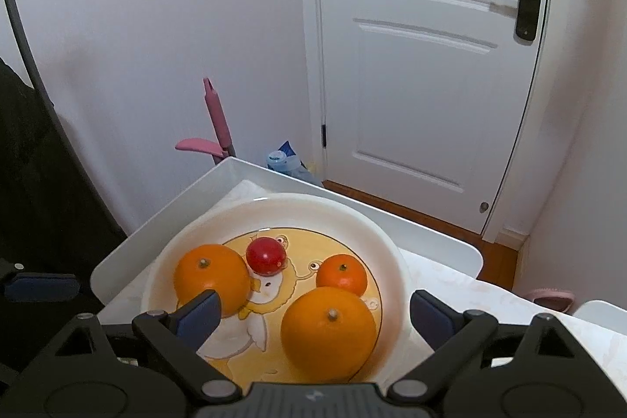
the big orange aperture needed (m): 0.06
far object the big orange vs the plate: plate
